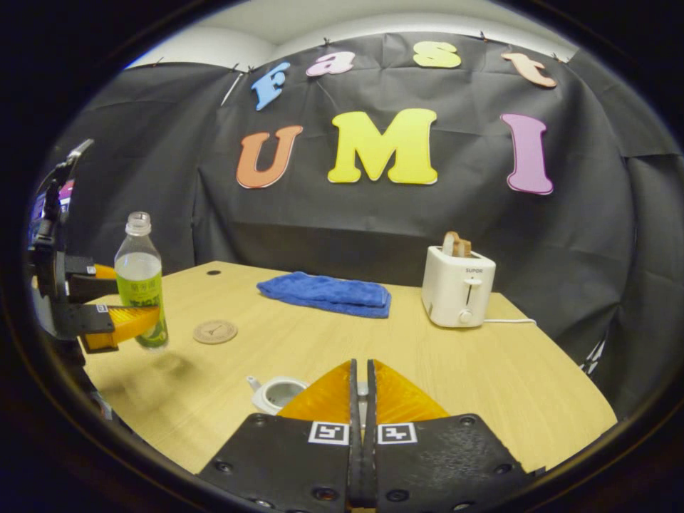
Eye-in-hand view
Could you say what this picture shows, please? It shows a fisheye view of a wooden table with a few household items, robotic grippers and colourful letters on a black backdrop.
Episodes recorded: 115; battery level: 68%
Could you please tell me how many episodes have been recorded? 115 episodes have been recorded.
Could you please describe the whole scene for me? A light wooden table holds a white toaster with bread in it, a folded blue cloth, a round coaster and a small white pot. On the left, a gripper with orange fingers is at a clear bottle with a green label, and another gripper is at the bottom of the view. Colourful letters hang on a black backdrop behind the table.
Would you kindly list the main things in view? Toaster, bread, blue cloth, bottle, coaster, white pot, grippers, colourful letters.
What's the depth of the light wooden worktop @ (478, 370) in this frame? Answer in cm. 26.9 centimeters
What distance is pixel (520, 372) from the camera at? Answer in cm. 23.3 centimeters
